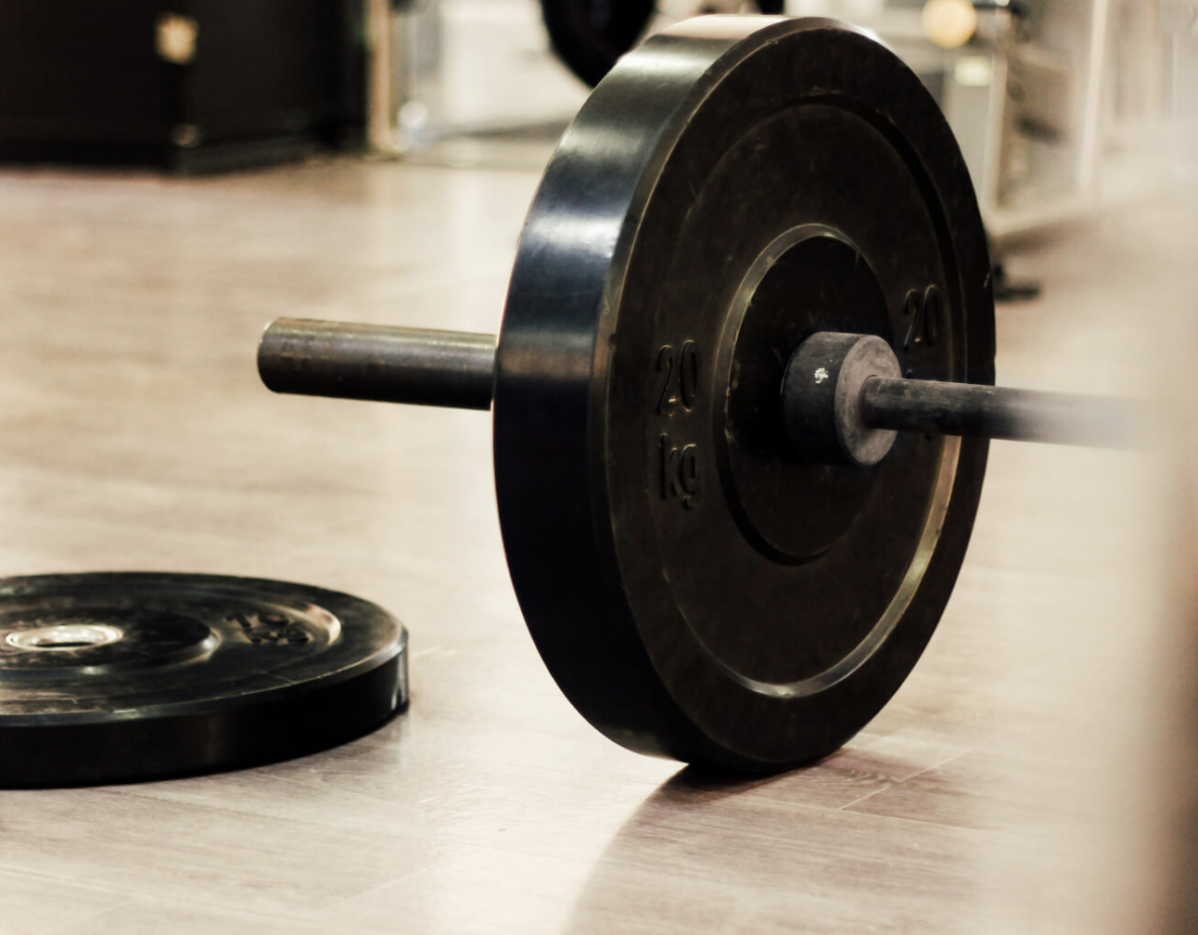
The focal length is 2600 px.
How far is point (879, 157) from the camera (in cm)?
169.2
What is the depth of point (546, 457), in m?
1.487
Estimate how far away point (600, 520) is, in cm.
148.0
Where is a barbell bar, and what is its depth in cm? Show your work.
Location: (803, 390)
Endpoints: (258, 353), (1139, 419)
Span in pixels = sqrt((1139 - 258)^2 + (419 - 353)^2) = 883 px
Actual span ≈ 54.5 cm
Depth = focal length * actual span / span in pixels = 2600 * 54.5 / 883 = 160.5 cm
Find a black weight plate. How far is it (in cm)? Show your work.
Location: (692, 389)
Endpoints: (704, 760), (770, 23)
Span in pixels = sqrt((770 - 704)^2 + (760 - 23)^2) = 740 px
Actual span ≈ 44.7 cm
Depth = focal length * actual span / span in pixels = 2600 * 44.7 / 740 = 157.1 cm
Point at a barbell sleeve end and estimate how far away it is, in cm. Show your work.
Location: (377, 364)
Endpoints: (258, 353), (492, 373)
Span in pixels = sqrt((492 - 258)^2 + (373 - 353)^2) = 235 px
Actual span ≈ 15.6 cm
Depth = focal length * actual span / span in pixels = 2600 * 15.6 / 235 = 172.6 cm
